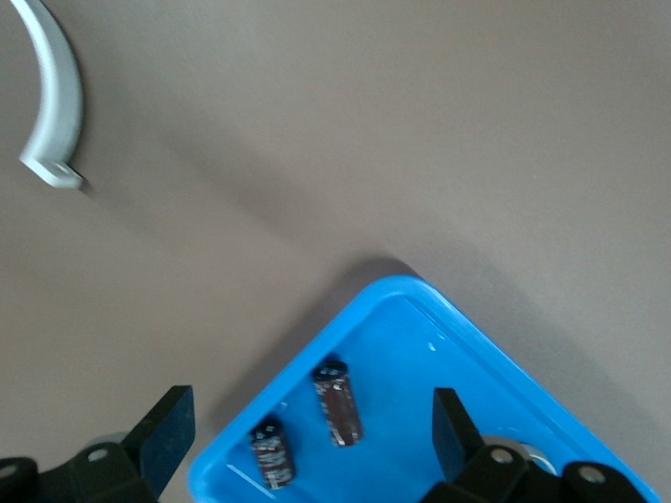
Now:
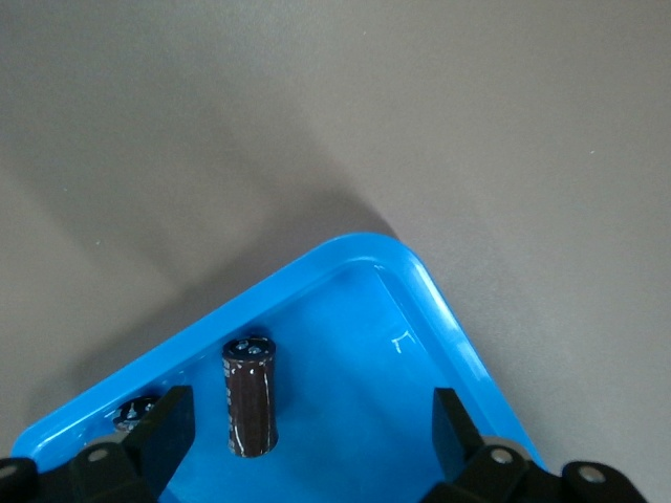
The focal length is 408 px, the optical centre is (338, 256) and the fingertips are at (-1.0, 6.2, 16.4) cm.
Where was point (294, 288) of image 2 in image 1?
[351, 325]
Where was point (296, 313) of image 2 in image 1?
[356, 340]
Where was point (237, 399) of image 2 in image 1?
[330, 408]
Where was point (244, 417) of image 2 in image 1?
[338, 419]
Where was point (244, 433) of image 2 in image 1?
[341, 430]
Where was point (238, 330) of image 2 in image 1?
[319, 361]
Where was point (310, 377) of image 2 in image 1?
[376, 382]
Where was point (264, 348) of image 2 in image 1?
[340, 369]
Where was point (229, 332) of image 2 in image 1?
[315, 365]
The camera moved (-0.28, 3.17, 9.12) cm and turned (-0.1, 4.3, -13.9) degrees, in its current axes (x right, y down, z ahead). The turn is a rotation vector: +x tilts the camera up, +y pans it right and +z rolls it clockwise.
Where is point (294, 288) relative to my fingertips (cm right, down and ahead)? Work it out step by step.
Same point in image 1: (351, 325)
Lens distortion: small
With the camera's turn undone = (351, 325) rotated by (0.1, -4.3, 13.9) degrees = (304, 322)
Shift in y = 322 − 288 = 34 px
Pixels from centre = 322 − 256 = 66 px
Depth = (focal length × move down − pixels from centre × move ahead) / shift = (408 × 3.17 − 66 × 9.12) / 34 = (1293.36 − 601.92) / 34 = 691.44 / 34 = 20.3 cm
Right of the camera = (x − centre x) × depth / focal length = (294 − 338) × 20.3 / 408 = -2.2 cm
Down from the camera = (y − centre y) × depth / focal length = (288 − 256) × 20.3 / 408 = 1.6 cm
From the fingertips = (right, down, depth) − fingertips = (-2.2, 1.6, 20.3) − (-1.0, 6.2, 16.4) = (-1.2, -4.6, 3.9) cm
Would the fingertips close on that exact spot? no
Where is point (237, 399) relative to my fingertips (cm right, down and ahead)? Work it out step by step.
Same point in image 1: (330, 408)
Lens distortion: small
With the camera's turn undone = (330, 408) rotated by (0.1, -4.3, 13.9) degrees = (263, 398)
Shift in x = 263 − 237 = 26 px
Pixels from centre = 263 − 338 = -75 px
Depth = (focal length × move right − pixels from centre × move ahead) / shift = (408 × (-0.28) − (-75) × 9.12) / 26 = (-114.24 − (-684)) / 26 = 569.76 / 26 = 21.9 cm
Right of the camera = (x − centre x) × depth / focal length = (237 − 338) × 21.9 / 408 = -5.4 cm
Down from the camera = (y − centre y) × depth / focal length = (399 − 256) × 21.9 / 408 = 7.7 cm
From the fingertips = (right, down, depth) − fingertips = (-5.4, 7.7, 21.9) − (-1.0, 6.2, 16.4) = (-4.4, 1.5, 5.5) cm
Would the fingertips close on that exact spot? no
